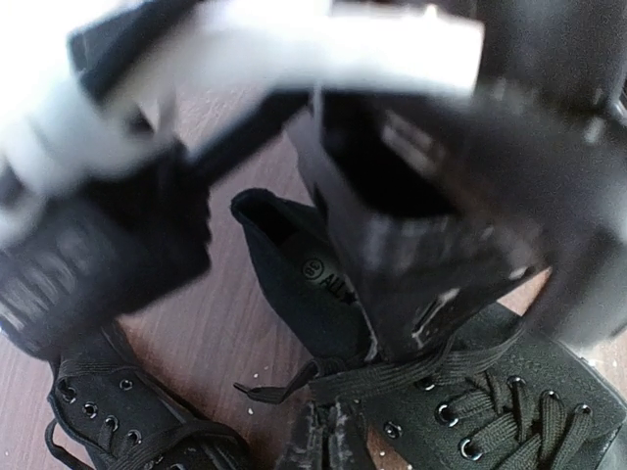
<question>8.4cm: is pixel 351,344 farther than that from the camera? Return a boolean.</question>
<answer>true</answer>
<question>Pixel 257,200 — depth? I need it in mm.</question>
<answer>153mm</answer>
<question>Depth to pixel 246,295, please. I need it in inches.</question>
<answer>8.4in</answer>
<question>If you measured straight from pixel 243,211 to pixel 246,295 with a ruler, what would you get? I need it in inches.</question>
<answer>3.1in</answer>
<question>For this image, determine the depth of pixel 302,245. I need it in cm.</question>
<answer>15.7cm</answer>
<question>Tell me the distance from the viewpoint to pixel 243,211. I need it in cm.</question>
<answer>15.2cm</answer>
